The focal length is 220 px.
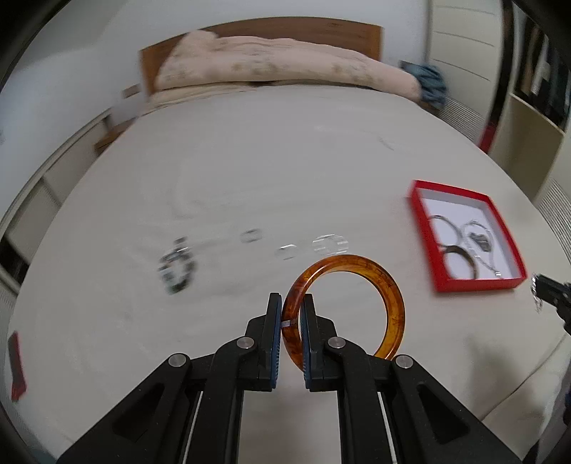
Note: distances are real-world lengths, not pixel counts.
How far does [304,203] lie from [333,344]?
0.978 ft

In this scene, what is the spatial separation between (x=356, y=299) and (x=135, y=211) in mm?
439

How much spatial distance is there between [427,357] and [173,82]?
1.540 meters

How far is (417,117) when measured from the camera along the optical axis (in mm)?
712

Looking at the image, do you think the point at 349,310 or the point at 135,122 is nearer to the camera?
the point at 349,310

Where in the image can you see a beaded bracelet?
[177, 266]

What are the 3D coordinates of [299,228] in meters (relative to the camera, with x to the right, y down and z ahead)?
(0.014, -0.022, 0.321)

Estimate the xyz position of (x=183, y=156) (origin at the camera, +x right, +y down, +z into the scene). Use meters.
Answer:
(-0.279, -0.228, 0.498)

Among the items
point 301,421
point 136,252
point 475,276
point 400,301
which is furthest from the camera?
point 136,252

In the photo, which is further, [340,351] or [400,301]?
[400,301]

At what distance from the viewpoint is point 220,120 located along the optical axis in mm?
662

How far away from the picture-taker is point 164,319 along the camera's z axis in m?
0.233

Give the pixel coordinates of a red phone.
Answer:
[15,371]

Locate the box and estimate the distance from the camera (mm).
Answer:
[421, 217], 310 mm

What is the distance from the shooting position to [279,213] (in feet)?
1.119

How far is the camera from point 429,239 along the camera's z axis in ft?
0.914

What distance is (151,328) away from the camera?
0.224m

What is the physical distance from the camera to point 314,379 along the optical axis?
0.063m

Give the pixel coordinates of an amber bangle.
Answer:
[388, 296]

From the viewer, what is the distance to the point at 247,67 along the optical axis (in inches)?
35.17

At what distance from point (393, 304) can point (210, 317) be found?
0.205 meters
